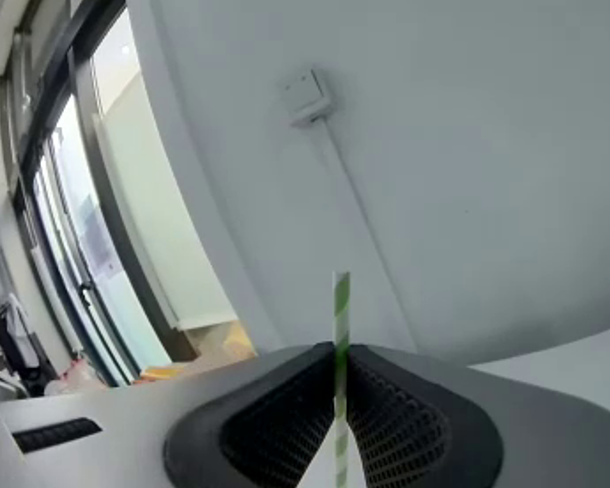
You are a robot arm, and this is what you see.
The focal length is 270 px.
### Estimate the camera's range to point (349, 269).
493 mm.

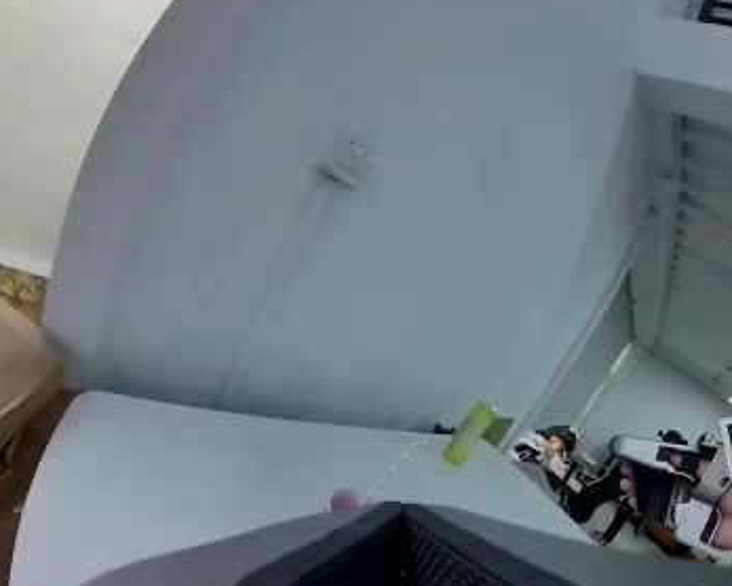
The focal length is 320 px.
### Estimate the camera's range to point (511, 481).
763 mm.

